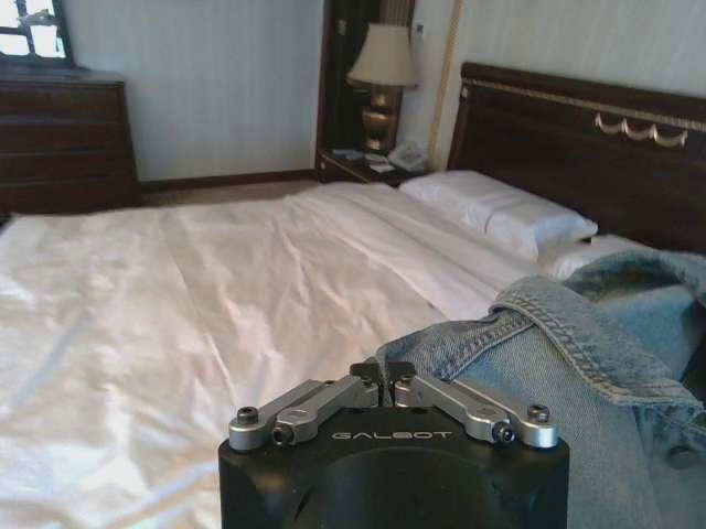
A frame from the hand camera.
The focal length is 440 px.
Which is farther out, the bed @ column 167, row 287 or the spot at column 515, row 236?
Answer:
the spot at column 515, row 236
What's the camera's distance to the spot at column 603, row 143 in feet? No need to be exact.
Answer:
6 ft
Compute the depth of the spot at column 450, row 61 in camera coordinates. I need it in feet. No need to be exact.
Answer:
8 ft
